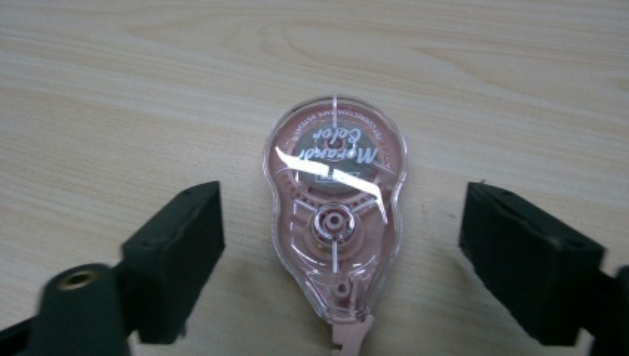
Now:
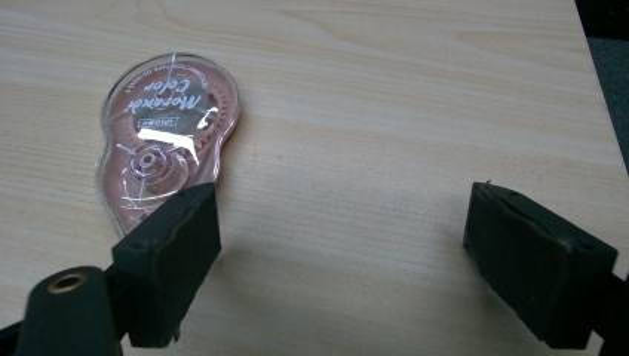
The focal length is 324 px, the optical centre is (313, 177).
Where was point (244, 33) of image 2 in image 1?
[380, 70]
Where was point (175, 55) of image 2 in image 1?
[336, 99]
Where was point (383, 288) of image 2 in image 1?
out of view
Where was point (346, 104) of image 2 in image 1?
[510, 158]
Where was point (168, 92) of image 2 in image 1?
[339, 142]
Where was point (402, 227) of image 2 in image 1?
hidden
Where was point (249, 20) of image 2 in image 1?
[383, 56]
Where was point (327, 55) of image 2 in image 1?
[476, 100]
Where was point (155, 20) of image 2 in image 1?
[282, 51]
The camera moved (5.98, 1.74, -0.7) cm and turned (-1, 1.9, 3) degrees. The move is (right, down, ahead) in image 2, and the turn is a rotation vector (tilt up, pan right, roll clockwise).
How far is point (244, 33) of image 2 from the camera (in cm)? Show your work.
Match in image 1: (380, 70)
Lens distortion: small
Corrected for the turn = (380, 70) rotated by (1, -1.9, -3) degrees = (363, 61)
Shift in x = 363 − 244 = 119 px
Pixels from centre = 363 − 313 = 50 px
Depth = (focal length × move right − pixels from centre × move ahead) / shift = (324 × 5.98 − 50 × (-0.7)) / 119 = (1937.52 − (-35)) / 119 = 1972.52 / 119 = 16.6 cm
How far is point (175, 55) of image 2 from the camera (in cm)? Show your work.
Match in image 1: (336, 99)
Lens distortion: small
Corrected for the turn = (336, 99) rotated by (1, -1.9, -3) degrees = (321, 92)
Shift in x = 321 − 175 = 146 px
Pixels from centre = 321 − 313 = 8 px
Depth = (focal length × move right − pixels from centre × move ahead) / shift = (324 × 5.98 − 8 × (-0.7)) / 146 = (1937.52 − (-5.6)) / 146 = 1943.12 / 146 = 13.3 cm
